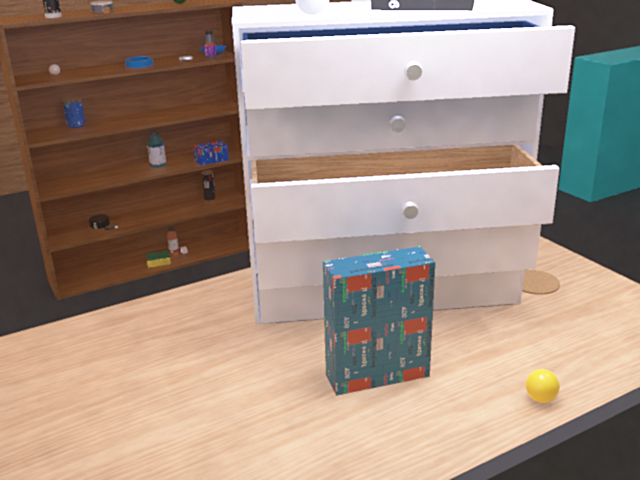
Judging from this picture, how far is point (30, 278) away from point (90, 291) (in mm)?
327

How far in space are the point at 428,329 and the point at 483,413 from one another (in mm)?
156

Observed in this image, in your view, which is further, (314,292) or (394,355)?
(314,292)

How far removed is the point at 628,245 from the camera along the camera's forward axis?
327.0cm

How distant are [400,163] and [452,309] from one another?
309mm

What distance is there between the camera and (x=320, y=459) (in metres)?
1.043

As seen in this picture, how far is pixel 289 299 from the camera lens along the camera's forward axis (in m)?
1.348

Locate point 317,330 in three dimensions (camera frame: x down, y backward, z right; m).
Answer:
(0.171, -1.354, -0.005)

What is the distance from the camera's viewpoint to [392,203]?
45.86 inches

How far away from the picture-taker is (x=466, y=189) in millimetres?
1168

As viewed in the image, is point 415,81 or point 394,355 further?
point 394,355

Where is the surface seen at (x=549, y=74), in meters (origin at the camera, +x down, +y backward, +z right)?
(-0.255, -1.106, 0.354)

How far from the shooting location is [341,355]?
3.751 ft

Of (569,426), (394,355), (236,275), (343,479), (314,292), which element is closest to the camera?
(569,426)

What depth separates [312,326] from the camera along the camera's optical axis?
1.367 metres

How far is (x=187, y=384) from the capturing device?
47.77 inches

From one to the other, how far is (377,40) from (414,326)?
1.480 ft
